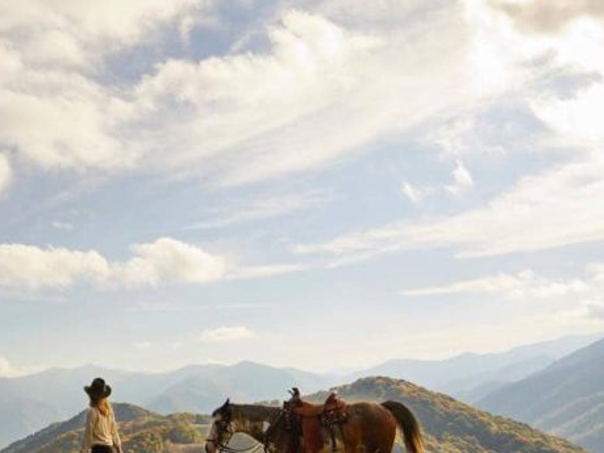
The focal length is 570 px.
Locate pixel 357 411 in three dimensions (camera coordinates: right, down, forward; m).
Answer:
(1.26, 4.37, 13.39)

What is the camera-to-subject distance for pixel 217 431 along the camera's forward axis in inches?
543

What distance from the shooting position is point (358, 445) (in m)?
13.0

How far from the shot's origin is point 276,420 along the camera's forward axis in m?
13.5

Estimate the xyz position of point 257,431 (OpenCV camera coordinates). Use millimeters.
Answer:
(-1104, 4981, 13658)

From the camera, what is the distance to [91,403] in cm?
1321

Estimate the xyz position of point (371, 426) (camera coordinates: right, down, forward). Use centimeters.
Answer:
(156, 460, 1309)

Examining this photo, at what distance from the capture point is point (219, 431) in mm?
13799

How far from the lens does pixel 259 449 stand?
1470 centimetres

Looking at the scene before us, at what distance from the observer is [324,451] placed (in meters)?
12.8

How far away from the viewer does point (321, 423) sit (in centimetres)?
1302

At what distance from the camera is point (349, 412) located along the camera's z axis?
43.6 feet
